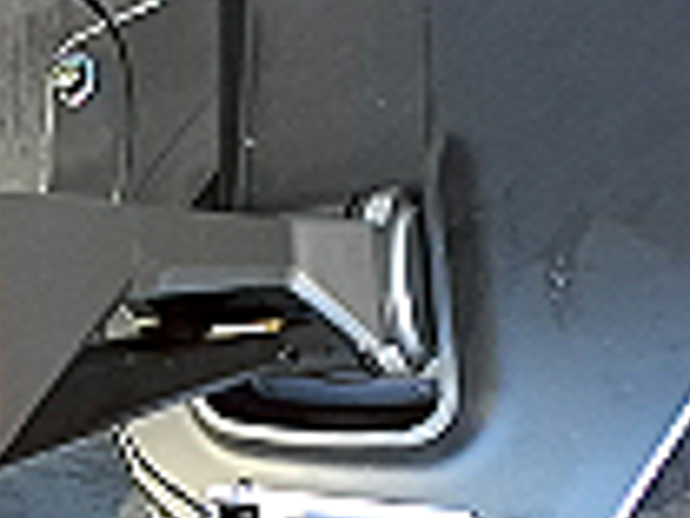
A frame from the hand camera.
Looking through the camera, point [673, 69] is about 393 mm away.
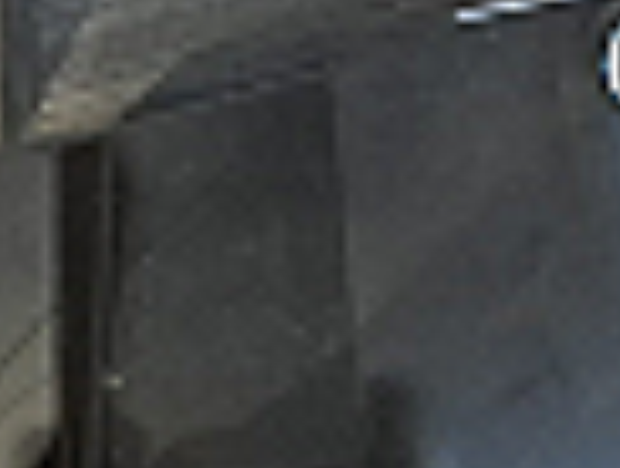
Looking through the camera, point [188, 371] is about 525 mm away.
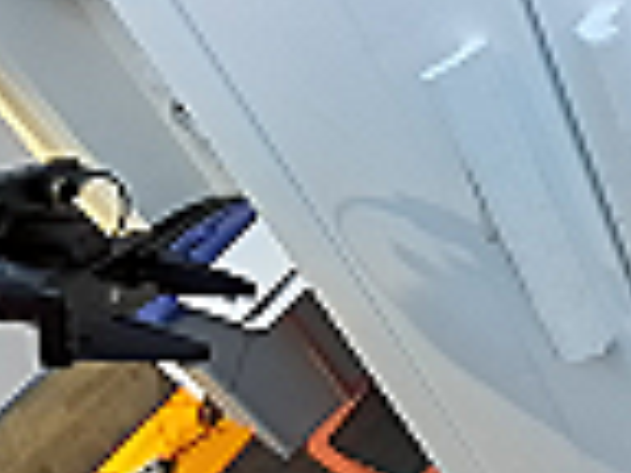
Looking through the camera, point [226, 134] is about 538 mm away.
